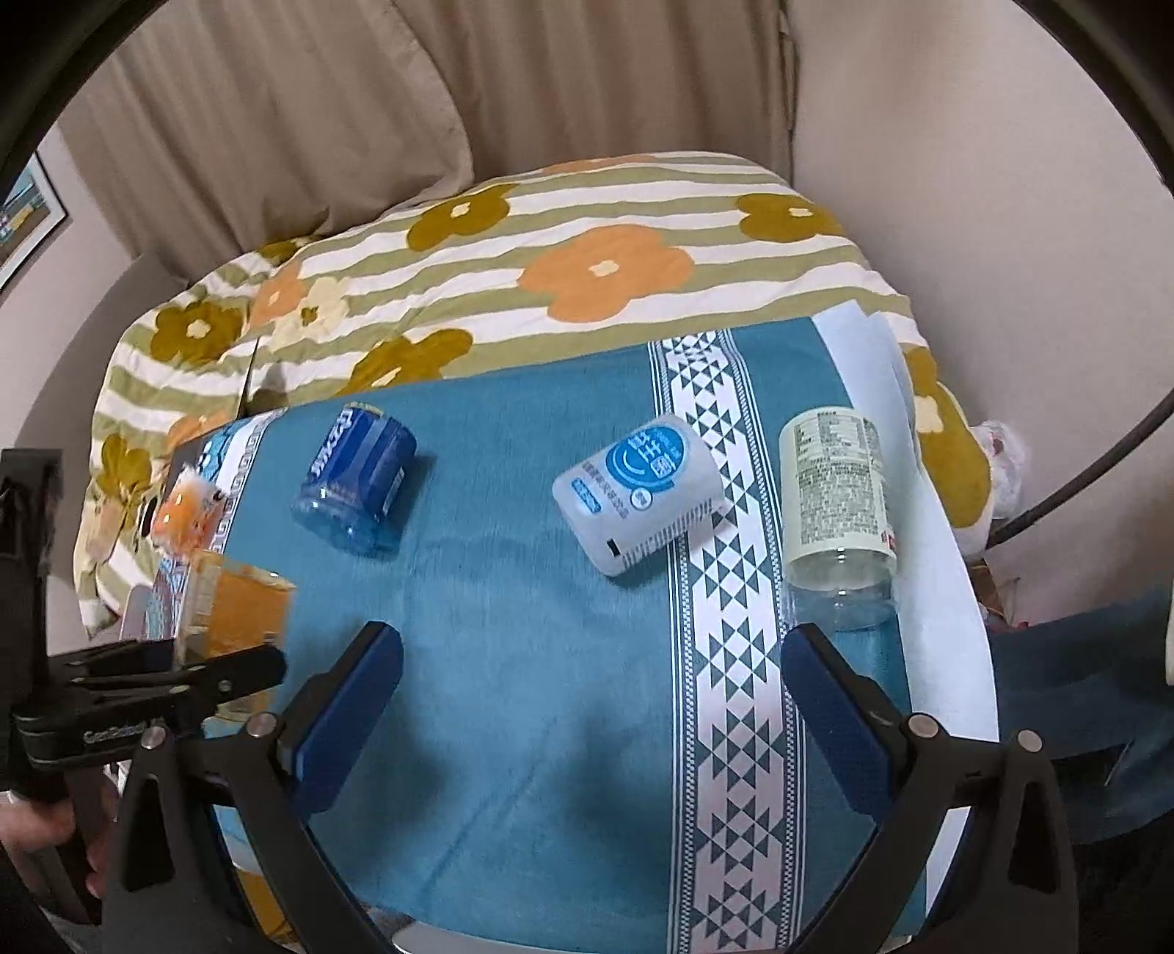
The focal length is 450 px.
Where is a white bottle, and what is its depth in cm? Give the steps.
Pixel: (646, 488)
Edge pixels: (574, 533), (709, 452)
Span in the image = √((709 − 574)² + (533 − 452)²) = 157 px
True span ≈ 7.7 cm
Distance = focal length × true span ÷ span in the image = 450 × 7.7 ÷ 157 = 22.1 cm
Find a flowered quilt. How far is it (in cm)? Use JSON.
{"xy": [569, 260], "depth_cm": 70.8}
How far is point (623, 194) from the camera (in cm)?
79.5
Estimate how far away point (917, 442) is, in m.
0.20
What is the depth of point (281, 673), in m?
0.15
